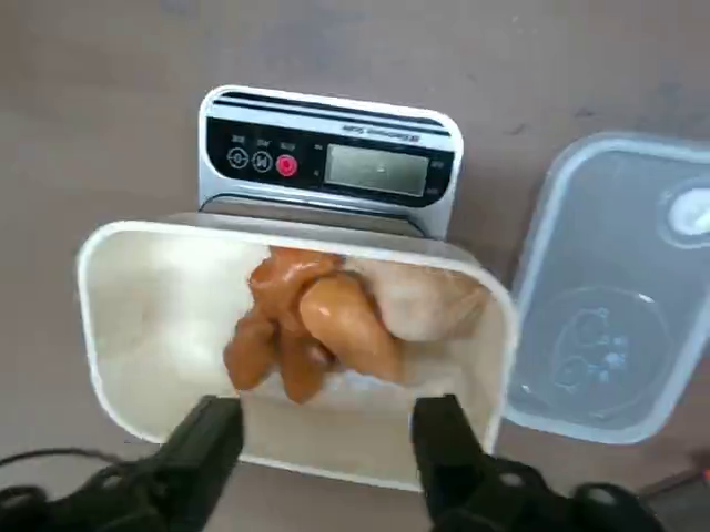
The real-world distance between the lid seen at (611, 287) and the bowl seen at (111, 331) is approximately 279 mm.
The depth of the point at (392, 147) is 230 mm.
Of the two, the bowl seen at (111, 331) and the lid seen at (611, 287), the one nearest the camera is the bowl.
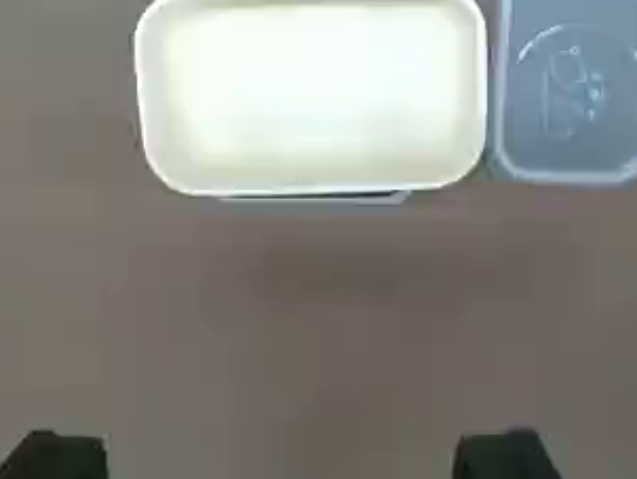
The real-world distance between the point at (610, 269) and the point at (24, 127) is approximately 426 mm.
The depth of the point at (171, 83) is 506 mm.
